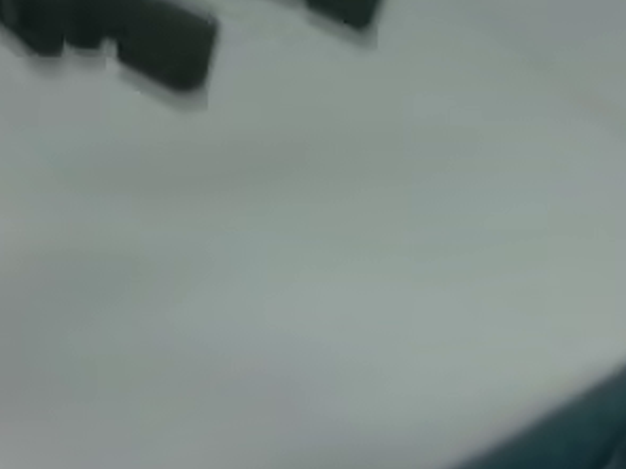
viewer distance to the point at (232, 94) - 66.6 centimetres
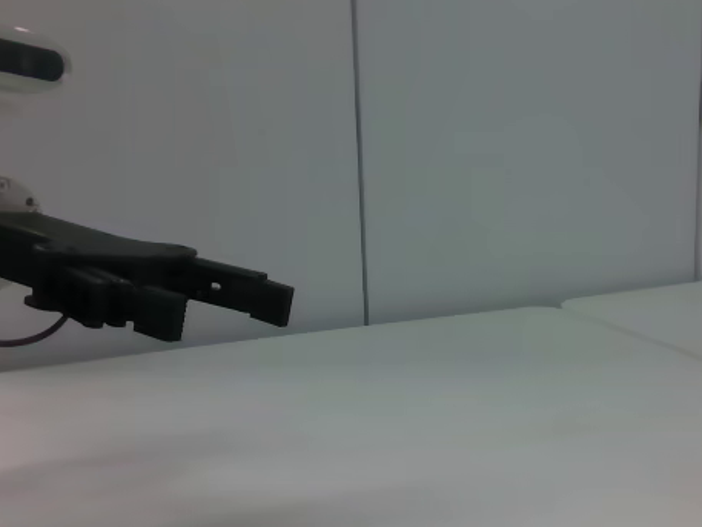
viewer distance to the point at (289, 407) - 67.6 centimetres
